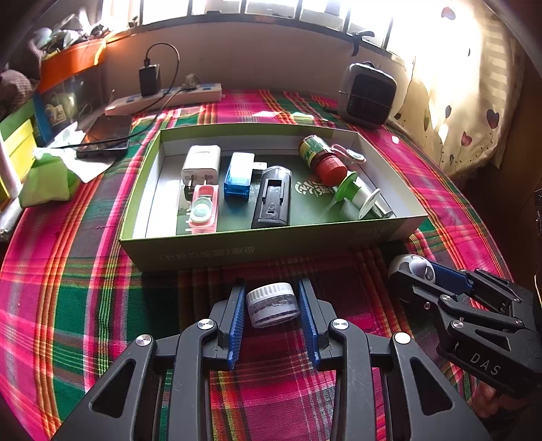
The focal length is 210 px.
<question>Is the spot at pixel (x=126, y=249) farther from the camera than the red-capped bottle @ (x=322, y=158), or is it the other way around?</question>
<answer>The red-capped bottle @ (x=322, y=158)</answer>
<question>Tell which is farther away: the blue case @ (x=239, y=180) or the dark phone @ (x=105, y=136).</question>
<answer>The dark phone</answer>
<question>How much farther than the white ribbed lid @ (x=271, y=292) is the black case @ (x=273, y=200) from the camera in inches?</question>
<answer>Approximately 1.8 in</answer>
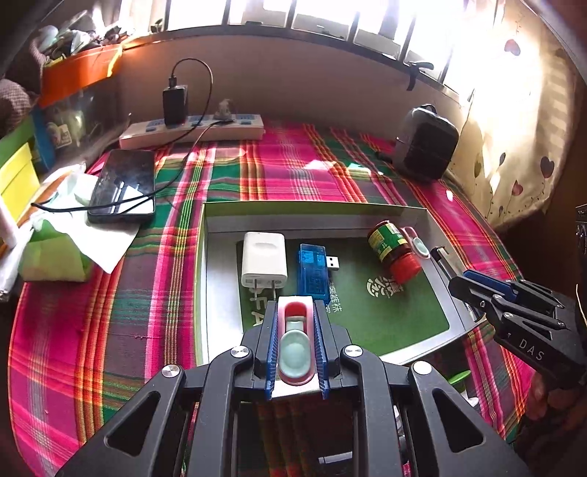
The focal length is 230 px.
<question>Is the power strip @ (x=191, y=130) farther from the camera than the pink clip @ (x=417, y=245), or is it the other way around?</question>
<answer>The power strip</answer>
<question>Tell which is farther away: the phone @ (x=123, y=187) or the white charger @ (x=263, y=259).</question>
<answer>The phone</answer>
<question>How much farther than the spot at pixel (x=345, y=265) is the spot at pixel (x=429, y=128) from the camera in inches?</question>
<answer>Approximately 3.7 in</answer>
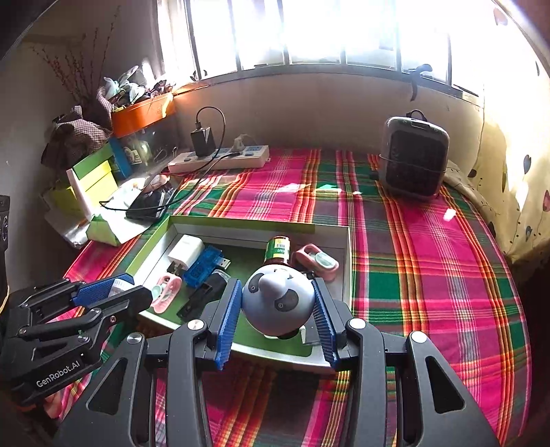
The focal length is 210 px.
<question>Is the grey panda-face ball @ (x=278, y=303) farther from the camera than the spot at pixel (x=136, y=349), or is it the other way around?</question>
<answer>The grey panda-face ball @ (x=278, y=303)</answer>
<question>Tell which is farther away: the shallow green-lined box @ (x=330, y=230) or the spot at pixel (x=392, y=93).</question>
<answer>The spot at pixel (x=392, y=93)</answer>
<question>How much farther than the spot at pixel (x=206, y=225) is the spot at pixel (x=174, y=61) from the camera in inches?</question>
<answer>Approximately 8.3 in</answer>
